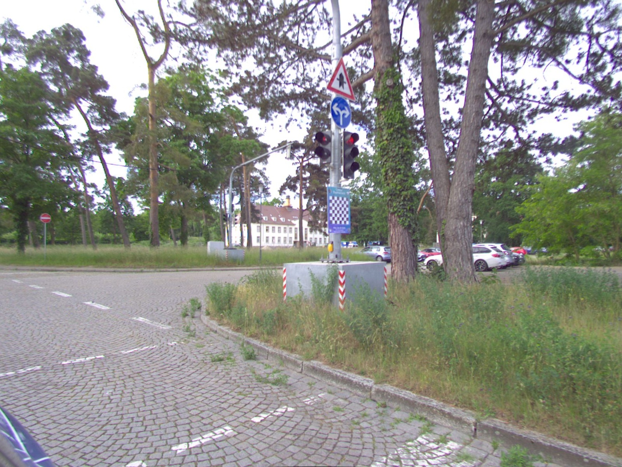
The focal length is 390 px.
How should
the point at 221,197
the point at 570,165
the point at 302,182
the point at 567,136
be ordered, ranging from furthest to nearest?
the point at 221,197 > the point at 302,182 > the point at 570,165 > the point at 567,136

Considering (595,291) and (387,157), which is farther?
(387,157)

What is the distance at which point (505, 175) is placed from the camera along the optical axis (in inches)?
581

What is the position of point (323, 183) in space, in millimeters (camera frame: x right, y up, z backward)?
(1294, 4987, -39916)

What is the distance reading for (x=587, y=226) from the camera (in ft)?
76.3

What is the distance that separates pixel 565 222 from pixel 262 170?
4974cm

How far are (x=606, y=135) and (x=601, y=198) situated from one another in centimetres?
454

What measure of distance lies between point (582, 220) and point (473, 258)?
20738 millimetres

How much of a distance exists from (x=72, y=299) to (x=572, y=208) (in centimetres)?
2857

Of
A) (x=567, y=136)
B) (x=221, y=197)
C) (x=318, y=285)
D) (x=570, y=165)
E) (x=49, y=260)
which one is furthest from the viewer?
(x=221, y=197)

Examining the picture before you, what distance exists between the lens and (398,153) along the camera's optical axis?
9.64 metres

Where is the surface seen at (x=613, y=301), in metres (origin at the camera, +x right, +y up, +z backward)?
(5.17, -1.12, -6.54)

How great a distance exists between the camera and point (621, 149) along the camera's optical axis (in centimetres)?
2628

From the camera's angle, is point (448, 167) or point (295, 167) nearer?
point (448, 167)

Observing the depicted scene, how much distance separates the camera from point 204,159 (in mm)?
36003

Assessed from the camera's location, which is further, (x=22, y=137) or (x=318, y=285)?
(x=22, y=137)

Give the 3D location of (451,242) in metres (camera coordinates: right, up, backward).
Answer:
(3.51, -0.22, -9.61)

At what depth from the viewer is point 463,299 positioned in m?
6.13

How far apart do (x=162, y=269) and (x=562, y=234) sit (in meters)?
26.3

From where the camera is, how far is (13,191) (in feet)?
98.6

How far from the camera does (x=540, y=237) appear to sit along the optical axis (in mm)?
29971

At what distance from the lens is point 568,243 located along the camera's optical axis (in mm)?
26466

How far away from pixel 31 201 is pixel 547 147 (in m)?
33.1
